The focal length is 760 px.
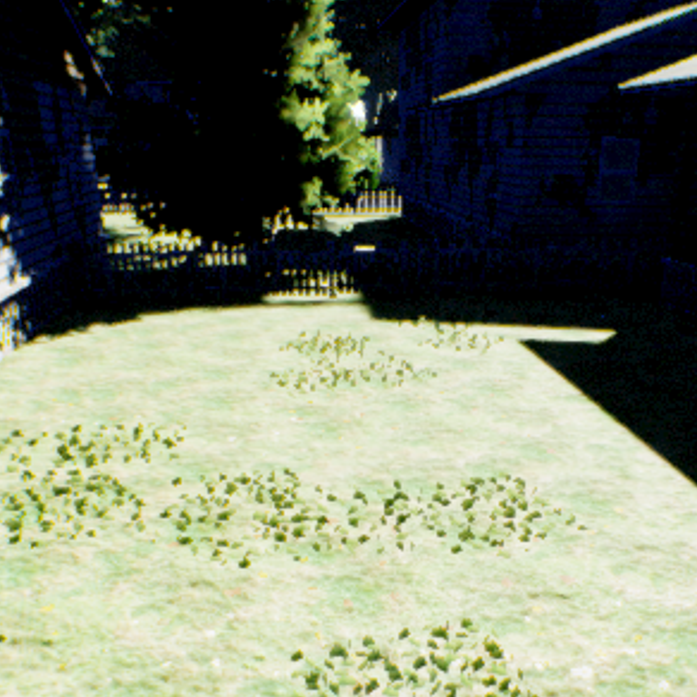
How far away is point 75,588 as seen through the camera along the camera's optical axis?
6340mm

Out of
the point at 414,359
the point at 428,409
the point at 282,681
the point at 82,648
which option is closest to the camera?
the point at 282,681

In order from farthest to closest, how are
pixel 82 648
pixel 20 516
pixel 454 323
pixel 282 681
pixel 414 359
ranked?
pixel 454 323, pixel 414 359, pixel 20 516, pixel 82 648, pixel 282 681

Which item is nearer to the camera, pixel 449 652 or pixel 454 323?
pixel 449 652

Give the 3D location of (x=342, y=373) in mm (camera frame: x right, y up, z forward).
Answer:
(-61, -487, 12440)

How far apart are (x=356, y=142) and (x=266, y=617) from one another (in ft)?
59.7

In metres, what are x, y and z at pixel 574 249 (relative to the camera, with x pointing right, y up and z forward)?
(5.62, 2.31, 19.19)

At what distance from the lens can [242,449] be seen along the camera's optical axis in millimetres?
9338

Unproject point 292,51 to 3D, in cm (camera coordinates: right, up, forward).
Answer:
(-124, 697, 2058)

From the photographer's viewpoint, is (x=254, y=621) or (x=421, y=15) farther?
(x=421, y=15)

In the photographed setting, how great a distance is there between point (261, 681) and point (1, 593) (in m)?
2.60

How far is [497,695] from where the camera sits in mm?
4683

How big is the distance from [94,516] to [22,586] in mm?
1216

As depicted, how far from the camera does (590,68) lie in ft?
64.5

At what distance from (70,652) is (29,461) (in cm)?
412

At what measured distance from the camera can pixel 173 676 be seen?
5127 mm

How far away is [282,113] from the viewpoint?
20342 millimetres

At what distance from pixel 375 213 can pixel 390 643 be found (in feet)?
123

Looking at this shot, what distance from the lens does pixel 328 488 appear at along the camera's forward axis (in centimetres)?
817

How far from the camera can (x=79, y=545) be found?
7.08m

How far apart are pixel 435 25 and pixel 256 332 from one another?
19130 millimetres

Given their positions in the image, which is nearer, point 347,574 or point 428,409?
point 347,574

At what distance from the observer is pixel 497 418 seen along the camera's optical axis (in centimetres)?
1023
